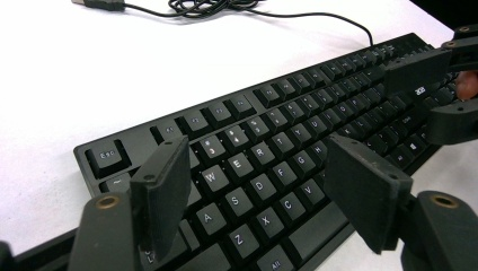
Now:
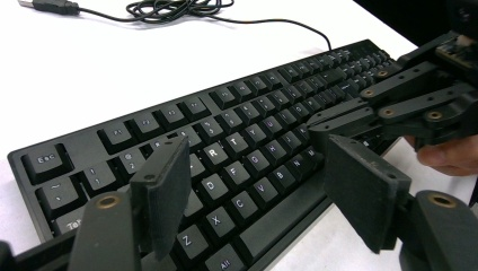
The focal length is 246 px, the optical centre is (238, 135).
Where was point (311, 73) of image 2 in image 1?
[354, 71]
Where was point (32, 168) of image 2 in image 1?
[95, 163]
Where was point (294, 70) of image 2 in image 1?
[337, 67]
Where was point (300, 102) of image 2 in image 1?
[344, 101]
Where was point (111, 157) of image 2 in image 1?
hidden
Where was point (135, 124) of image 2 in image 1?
[185, 122]
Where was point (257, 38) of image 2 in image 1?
[296, 33]
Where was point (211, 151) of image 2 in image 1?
[258, 151]
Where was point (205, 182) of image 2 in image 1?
[254, 182]
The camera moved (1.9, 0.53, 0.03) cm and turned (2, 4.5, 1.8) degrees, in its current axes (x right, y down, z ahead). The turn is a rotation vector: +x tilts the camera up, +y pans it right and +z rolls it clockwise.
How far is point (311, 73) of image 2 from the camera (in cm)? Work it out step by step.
Match in image 1: (354, 71)
Lens distortion: small
Corrected for the turn = (354, 71) rotated by (-2, -4.5, -1.8) degrees = (329, 79)
Parallax in x = 329 - 311 = 18 px
Pixels from centre = 329 - 238 = 91 px
Depth = (focal length * move right - pixels from centre * move ahead) / parallax = (246 * 1.9 - 91 * 0.03) / 18 = (467.4 - 2.73) / 18 = 464.67 / 18 = 25.8 cm
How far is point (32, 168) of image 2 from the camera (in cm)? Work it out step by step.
Match in image 1: (95, 163)
Lens distortion: small
Corrected for the turn = (95, 163) rotated by (-2, -4.5, -1.8) degrees = (68, 178)
Parallax in x = 68 - 32 = 36 px
Pixels from centre = 68 - 238 = -170 px
Depth = (focal length * move right - pixels from centre * move ahead) / parallax = (246 * 1.9 - (-170) * 0.03) / 36 = (467.4 - (-5.1)) / 36 = 472.5 / 36 = 13.1 cm
